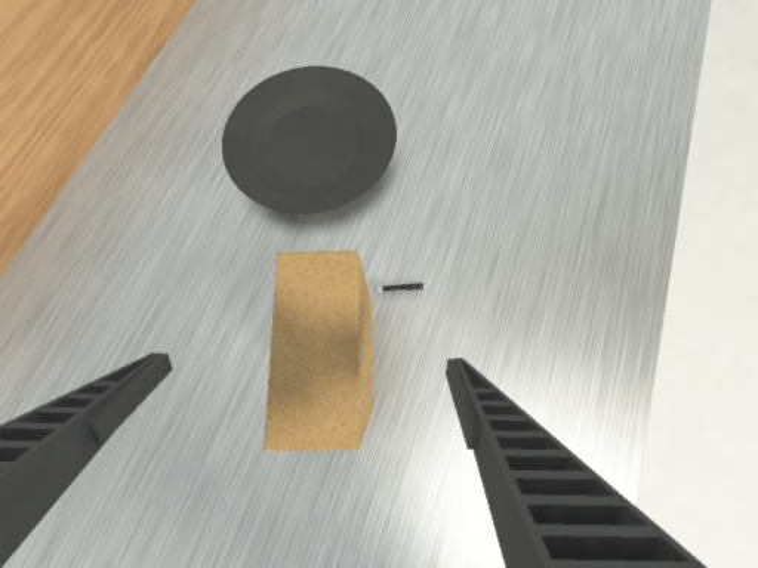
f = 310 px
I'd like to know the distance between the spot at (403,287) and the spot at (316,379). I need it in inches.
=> 4.9
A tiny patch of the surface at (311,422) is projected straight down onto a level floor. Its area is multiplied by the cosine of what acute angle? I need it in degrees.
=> 0
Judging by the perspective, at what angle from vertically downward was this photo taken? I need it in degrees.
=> 15
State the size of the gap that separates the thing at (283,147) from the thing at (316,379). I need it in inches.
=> 2.7
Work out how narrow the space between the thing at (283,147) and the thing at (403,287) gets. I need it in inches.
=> 2.6
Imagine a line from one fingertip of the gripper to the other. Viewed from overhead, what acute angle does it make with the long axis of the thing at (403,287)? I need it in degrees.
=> 4
